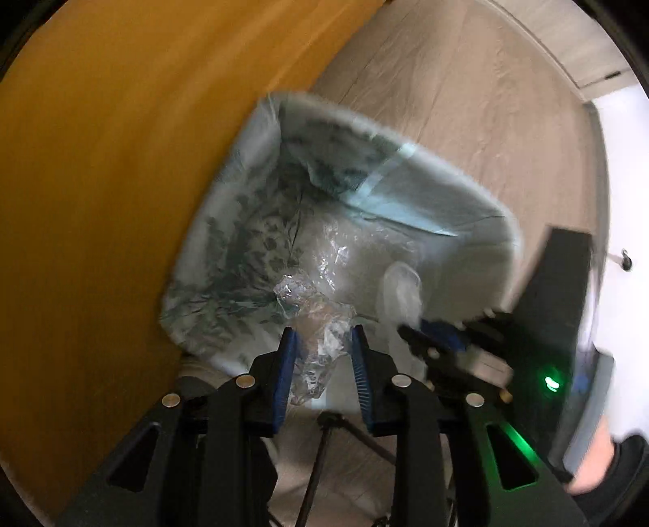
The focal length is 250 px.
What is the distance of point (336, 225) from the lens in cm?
32.7

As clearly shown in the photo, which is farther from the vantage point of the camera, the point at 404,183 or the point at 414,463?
the point at 404,183

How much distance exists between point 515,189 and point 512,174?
0.033 meters

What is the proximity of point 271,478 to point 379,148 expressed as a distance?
0.480 m

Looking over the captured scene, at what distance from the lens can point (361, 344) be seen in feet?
0.355

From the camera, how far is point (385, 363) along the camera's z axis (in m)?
0.093

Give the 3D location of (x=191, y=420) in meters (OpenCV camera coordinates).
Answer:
(-0.041, 0.047, 0.061)

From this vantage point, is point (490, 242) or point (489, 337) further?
point (490, 242)

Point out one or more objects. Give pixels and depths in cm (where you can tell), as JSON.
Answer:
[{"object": "pale leaf-patterned bag", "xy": [405, 158], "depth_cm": 18.4}, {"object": "thin whitish bag", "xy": [399, 288]}, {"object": "bed", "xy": [102, 162]}]

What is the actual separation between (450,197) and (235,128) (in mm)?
202

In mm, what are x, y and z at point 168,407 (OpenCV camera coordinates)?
(-49, 44, 61)

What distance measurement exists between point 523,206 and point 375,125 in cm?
44.9

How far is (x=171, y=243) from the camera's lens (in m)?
0.153

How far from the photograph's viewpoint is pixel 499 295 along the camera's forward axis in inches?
8.28

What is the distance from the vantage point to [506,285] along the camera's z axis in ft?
0.669

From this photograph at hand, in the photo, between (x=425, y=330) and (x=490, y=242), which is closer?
(x=425, y=330)

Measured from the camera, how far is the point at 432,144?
1.160 ft

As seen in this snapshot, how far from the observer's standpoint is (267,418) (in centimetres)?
6.6
